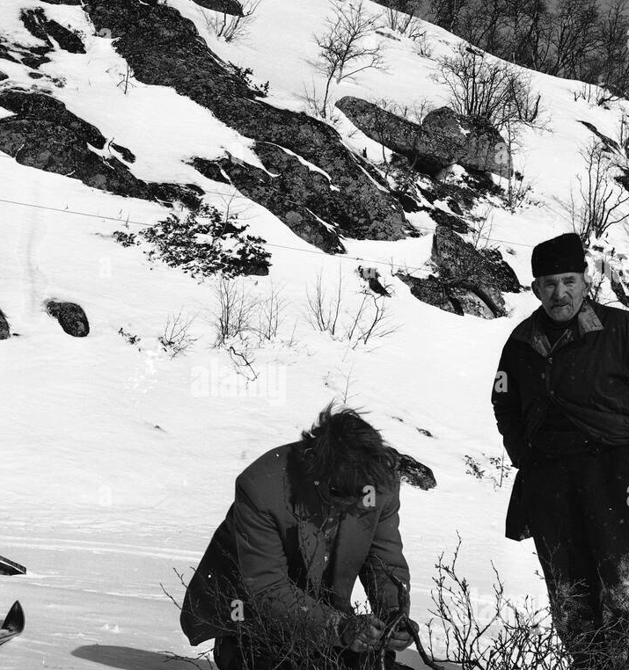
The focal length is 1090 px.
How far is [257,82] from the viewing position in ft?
88.0

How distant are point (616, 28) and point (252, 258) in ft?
106

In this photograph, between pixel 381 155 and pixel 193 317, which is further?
pixel 381 155

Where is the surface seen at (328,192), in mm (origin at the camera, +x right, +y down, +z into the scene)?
(274, -2949, 22984)

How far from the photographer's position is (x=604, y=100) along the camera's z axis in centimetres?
3741

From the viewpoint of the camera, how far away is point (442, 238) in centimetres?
2325

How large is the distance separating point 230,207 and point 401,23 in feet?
60.5

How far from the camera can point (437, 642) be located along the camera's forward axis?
6246mm

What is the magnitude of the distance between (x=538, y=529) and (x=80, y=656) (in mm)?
2112

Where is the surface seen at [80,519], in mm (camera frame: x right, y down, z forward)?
(-2295, 1804, 10456)

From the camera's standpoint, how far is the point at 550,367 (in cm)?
459

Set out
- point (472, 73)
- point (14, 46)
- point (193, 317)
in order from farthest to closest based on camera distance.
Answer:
point (472, 73) > point (14, 46) > point (193, 317)

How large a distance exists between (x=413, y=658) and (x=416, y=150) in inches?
897

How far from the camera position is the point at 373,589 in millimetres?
3916

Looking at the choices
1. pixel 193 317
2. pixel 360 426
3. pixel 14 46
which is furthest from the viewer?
pixel 14 46

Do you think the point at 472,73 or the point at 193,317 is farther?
the point at 472,73

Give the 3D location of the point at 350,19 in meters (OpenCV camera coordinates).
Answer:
(1.05, -9.49, 33.94)

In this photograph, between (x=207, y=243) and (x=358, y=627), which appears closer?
(x=358, y=627)

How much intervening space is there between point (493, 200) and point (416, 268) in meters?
5.44

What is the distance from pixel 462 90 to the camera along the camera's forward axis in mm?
31683

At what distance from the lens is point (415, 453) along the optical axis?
15514mm

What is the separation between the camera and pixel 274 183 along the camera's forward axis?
73.3 ft

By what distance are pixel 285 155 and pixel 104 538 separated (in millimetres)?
14652
